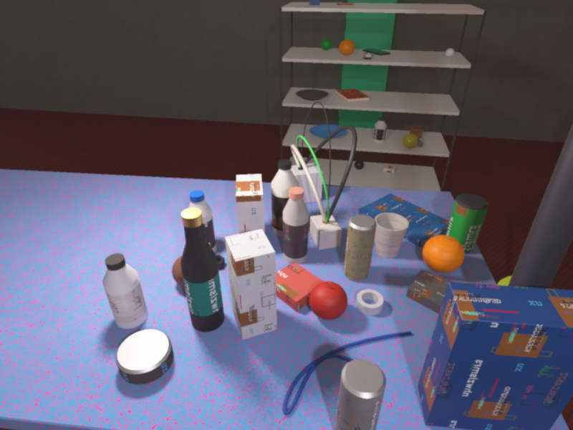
the spot at pixel (136, 363) depth (from camera) (inches) = 23
measured depth of the spot at pixel (299, 202) (inches) = 31
the can at (359, 247) distance from viewpoint (inches) = 30
sensor-to-bottle at (295, 227) distance (inches) = 31
